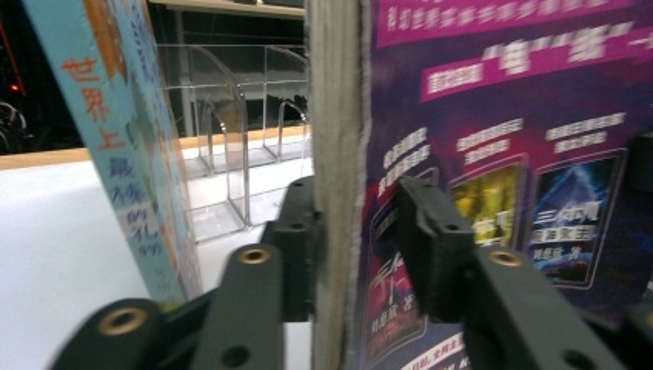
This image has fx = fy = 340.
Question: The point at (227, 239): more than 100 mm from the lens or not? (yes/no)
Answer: yes

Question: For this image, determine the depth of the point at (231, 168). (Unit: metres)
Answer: It's roughly 0.287 m from the lens.

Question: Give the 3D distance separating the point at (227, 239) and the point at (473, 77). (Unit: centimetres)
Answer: Approximately 22.2 cm.

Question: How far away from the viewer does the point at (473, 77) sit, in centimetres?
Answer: Looks like 11.8 cm.

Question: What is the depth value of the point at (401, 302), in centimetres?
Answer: 11.3 cm, roughly.

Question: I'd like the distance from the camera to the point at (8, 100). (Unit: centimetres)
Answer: Its depth is about 136.9 cm.

